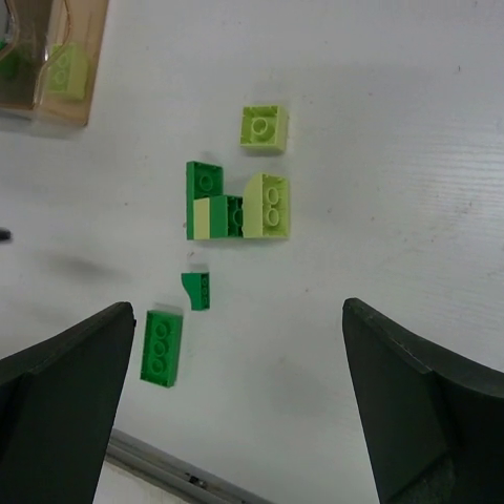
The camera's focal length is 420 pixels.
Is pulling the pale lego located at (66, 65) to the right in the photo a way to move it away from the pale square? No.
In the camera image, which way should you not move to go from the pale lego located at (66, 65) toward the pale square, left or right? Left.
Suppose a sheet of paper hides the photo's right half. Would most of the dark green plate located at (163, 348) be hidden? No.
